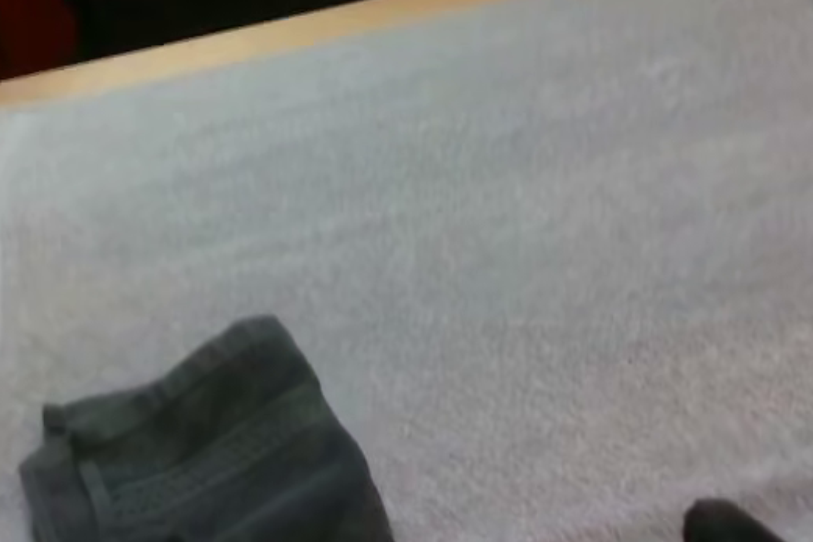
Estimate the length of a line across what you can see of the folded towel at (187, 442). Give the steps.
True size ≈ 16.6 cm
Edge pixels: (42, 442), (355, 442)
Apparent size = 355 - 42 = 313 px
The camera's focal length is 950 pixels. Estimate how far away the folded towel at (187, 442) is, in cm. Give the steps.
Depth = focal length * true size / apparent size = 950 * 16.6 / 313 = 50.4 cm
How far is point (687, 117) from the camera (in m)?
0.625
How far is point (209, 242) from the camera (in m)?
0.625
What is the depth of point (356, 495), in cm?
43.9
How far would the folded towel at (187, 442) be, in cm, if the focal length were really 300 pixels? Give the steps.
Depth = focal length * true size / apparent size = 300 * 16.6 / 313 = 15.9 cm
